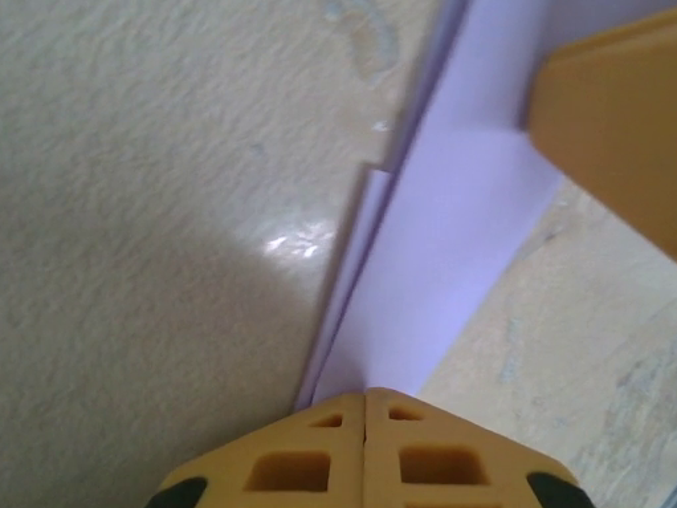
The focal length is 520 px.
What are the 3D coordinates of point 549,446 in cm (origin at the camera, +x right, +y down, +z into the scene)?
(6.4, 5.8, 15.7)

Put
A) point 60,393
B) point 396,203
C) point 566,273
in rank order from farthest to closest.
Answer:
point 566,273
point 396,203
point 60,393

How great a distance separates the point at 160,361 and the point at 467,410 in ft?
0.253

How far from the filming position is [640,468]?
228 mm

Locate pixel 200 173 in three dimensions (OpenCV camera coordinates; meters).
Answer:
(-0.017, -0.010, 0.064)

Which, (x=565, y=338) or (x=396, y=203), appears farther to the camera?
(x=565, y=338)

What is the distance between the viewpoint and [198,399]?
0.076 m

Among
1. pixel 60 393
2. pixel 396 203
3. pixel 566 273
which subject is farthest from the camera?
pixel 566 273

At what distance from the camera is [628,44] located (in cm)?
7.1

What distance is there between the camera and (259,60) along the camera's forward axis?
6.3 cm

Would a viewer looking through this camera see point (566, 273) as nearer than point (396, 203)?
No

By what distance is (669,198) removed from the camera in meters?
0.069

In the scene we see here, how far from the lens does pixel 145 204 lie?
6.1 centimetres

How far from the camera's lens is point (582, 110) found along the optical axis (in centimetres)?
8.0

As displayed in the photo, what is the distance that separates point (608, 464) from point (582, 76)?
0.175 m

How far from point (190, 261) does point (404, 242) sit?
3.8 cm

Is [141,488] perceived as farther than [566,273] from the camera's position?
No

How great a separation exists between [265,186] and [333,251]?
1.7 cm

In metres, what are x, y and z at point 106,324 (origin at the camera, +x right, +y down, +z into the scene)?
(-0.028, 0.008, 0.064)

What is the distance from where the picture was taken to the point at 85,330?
62 mm

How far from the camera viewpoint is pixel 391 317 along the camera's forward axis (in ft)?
0.308

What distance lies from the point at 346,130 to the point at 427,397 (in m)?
0.062
